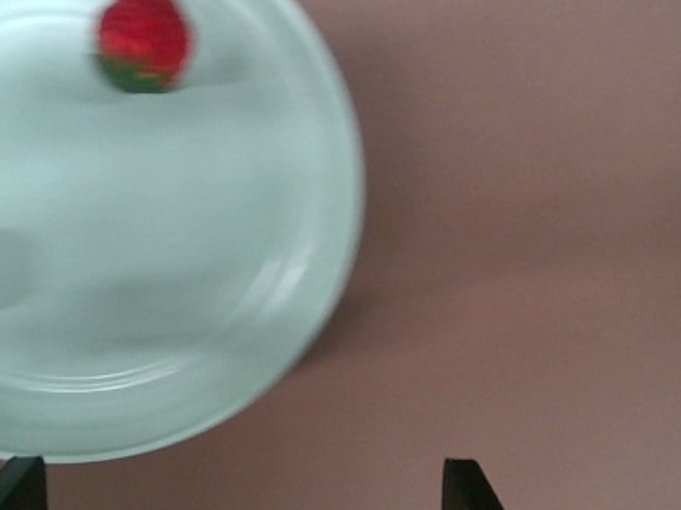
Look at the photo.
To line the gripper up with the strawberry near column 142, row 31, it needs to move 3.3 centimetres to the left.
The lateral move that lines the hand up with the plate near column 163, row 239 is 3.6 centimetres to the left.
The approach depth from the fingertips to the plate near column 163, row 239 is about 8.8 centimetres.
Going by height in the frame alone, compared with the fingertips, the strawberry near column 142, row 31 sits higher.
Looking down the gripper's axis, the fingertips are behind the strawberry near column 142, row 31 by 4.6 centimetres.
